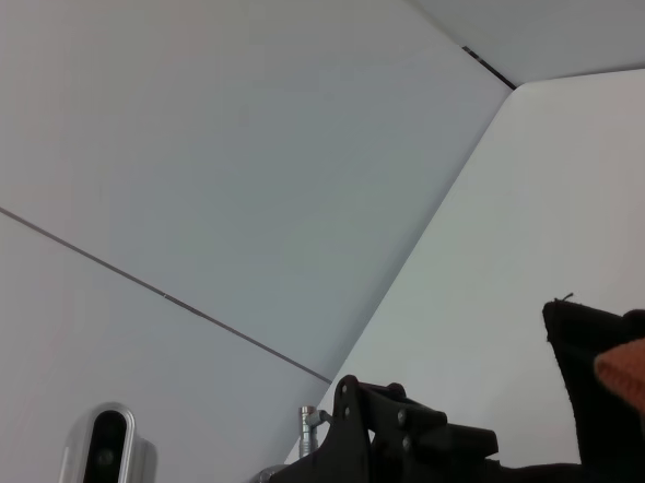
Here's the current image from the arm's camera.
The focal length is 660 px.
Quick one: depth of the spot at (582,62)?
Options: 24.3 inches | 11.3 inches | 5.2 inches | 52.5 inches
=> 24.3 inches
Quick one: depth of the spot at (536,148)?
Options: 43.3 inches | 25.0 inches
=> 25.0 inches
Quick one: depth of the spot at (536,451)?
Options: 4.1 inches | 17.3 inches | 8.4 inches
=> 17.3 inches
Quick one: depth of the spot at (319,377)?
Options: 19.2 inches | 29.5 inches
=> 29.5 inches
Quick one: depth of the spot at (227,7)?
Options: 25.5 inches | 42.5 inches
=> 25.5 inches
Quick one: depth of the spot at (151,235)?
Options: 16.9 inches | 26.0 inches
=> 26.0 inches
